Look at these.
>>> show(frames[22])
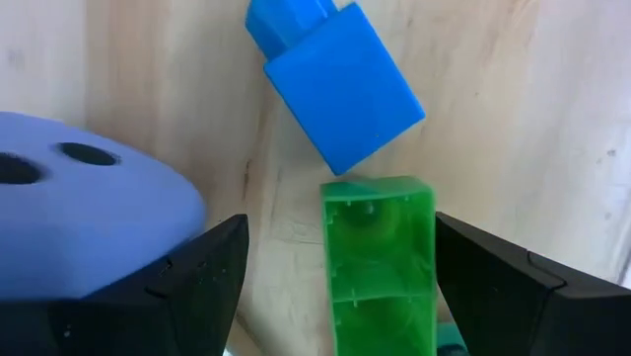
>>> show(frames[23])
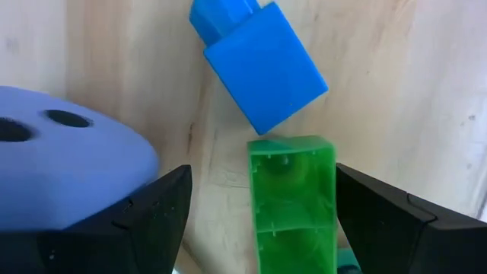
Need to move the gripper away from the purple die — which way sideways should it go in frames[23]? right
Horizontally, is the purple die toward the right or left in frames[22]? left
